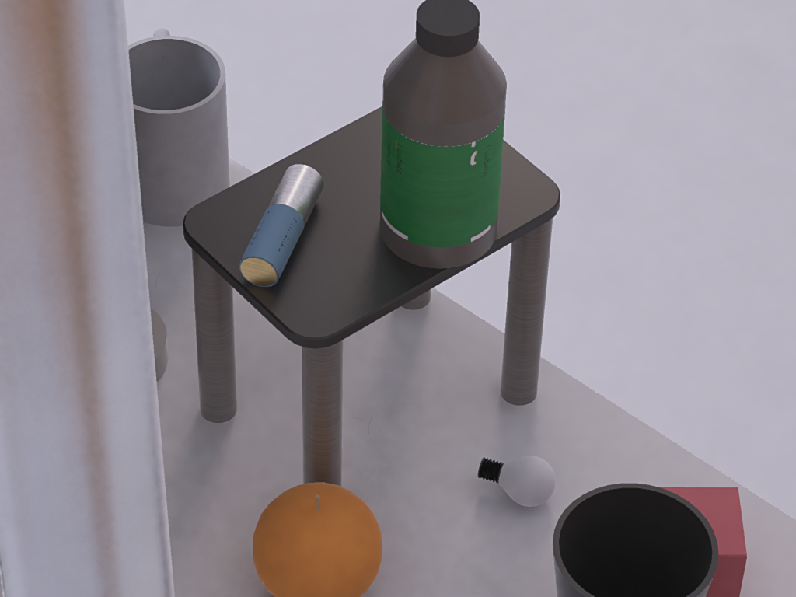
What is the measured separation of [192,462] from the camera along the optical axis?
1.392m

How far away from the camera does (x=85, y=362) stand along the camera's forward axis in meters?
0.815

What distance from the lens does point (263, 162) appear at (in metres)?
2.590

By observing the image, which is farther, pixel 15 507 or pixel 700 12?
pixel 700 12

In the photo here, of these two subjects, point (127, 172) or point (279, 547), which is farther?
point (279, 547)

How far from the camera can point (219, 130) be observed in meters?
1.487

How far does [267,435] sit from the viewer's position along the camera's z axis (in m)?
1.407

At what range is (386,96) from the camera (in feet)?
4.041

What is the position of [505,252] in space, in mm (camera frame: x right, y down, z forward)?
(105, -45, 2509)

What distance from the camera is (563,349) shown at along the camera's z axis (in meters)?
2.422

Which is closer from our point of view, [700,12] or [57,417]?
[57,417]

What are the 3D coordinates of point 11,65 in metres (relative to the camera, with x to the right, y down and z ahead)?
(-0.113, -0.068, 0.748)

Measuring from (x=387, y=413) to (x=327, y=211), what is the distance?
0.153 metres

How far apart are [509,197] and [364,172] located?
76 mm

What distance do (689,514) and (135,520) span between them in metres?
0.450

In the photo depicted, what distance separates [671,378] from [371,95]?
48.0cm

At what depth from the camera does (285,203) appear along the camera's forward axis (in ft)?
4.227
